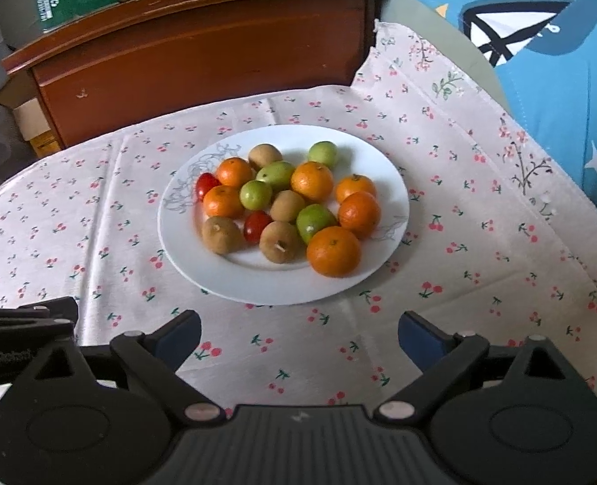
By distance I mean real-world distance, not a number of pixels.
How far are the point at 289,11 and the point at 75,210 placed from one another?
0.328m

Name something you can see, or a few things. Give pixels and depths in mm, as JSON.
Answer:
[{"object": "white plate", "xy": [224, 275], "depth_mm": 221}]

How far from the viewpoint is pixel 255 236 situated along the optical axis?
0.237 m

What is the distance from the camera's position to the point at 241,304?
220mm

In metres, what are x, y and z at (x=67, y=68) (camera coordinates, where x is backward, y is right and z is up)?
(-0.290, -0.286, 0.213)

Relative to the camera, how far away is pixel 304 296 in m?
0.207

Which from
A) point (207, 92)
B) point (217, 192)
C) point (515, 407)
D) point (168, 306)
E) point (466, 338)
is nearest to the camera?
point (515, 407)

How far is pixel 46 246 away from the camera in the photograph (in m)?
0.263

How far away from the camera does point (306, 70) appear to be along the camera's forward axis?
0.387m

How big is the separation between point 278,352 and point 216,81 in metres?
0.334

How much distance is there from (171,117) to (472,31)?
0.353 meters

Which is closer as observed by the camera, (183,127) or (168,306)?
(168,306)

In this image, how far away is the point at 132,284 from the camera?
234 mm

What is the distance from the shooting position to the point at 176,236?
0.244 m

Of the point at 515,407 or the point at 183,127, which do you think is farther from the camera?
the point at 183,127

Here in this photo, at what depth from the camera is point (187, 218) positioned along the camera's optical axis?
0.259 metres

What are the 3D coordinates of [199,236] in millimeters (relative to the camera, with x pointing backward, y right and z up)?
(-249, -77, 5)

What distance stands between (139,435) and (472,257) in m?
0.246
